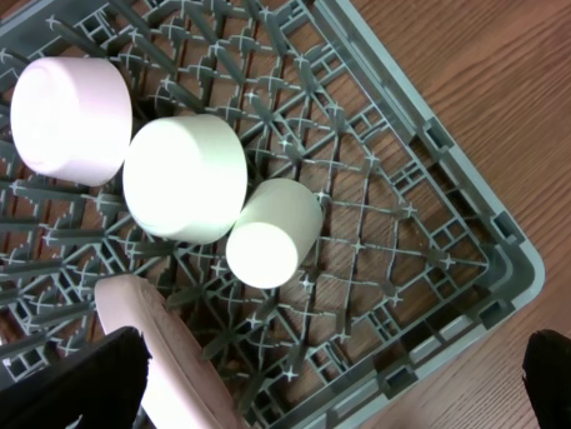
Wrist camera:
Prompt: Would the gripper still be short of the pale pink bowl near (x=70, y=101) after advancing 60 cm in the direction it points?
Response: no

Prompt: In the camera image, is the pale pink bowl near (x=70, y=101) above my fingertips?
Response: yes

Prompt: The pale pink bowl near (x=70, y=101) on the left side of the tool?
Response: yes

